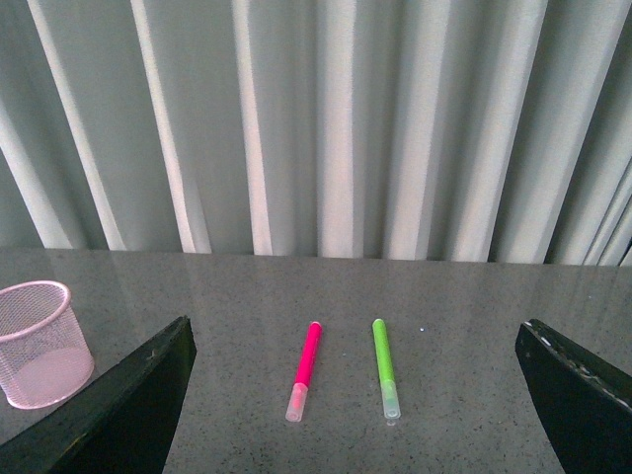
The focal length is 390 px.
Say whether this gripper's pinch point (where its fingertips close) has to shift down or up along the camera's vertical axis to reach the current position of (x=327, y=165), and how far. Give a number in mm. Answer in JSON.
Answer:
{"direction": "up", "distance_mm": 136}

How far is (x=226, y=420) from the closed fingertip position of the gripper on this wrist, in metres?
0.337

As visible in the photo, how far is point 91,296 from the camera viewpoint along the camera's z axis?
0.565 m

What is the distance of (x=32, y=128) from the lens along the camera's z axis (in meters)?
0.581

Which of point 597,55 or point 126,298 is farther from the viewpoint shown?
point 126,298

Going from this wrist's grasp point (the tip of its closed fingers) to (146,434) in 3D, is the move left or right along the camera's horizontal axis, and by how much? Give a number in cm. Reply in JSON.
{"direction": "left", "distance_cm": 4.2}

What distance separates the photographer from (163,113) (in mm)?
537

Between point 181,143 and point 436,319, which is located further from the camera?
point 181,143

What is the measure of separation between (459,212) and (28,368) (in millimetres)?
586

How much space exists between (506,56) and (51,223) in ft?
2.403

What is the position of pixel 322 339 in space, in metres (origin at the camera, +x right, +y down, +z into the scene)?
(0.007, 0.120, 0.485)

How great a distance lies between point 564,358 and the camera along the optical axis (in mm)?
81

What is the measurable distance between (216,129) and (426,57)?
0.313 m

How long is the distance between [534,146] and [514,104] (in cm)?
8.7

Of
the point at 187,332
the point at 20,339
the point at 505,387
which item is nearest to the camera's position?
the point at 187,332

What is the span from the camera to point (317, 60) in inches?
20.71

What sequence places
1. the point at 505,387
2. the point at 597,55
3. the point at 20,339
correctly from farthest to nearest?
1. the point at 597,55
2. the point at 505,387
3. the point at 20,339

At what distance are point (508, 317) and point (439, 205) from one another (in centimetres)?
20.4

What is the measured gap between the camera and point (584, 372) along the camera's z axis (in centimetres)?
7.6

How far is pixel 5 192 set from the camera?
26.29 inches

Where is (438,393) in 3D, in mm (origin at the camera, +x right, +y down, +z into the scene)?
(128, 159, 410)

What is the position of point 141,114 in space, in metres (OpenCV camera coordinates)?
(-0.264, -0.193, 0.590)

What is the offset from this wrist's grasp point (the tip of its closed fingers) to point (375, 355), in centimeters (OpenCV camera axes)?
(6.1, 11.0, 35.7)

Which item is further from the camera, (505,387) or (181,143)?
(181,143)

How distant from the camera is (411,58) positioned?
50.8cm

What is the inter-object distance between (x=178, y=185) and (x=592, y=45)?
0.581 meters

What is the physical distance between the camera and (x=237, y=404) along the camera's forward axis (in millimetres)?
401
